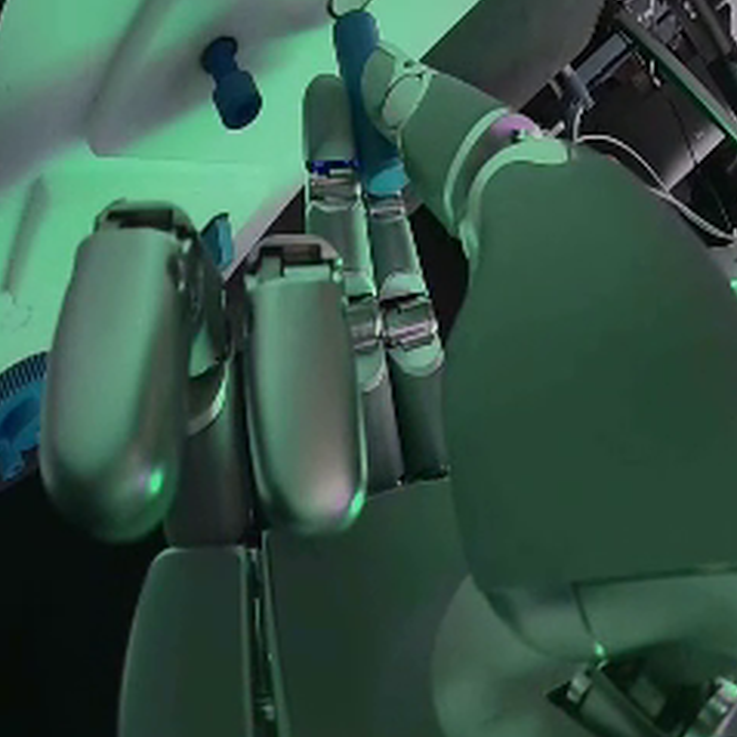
The depth at point x=143, y=131 is 11.5 cm.
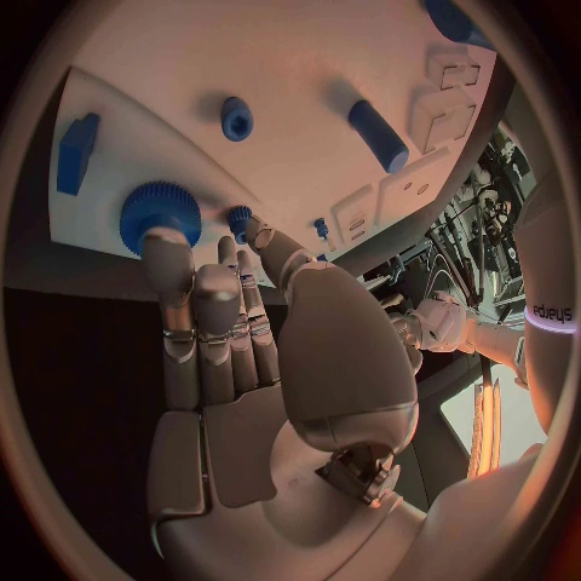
The depth at point x=292, y=229 is 18.3 cm.
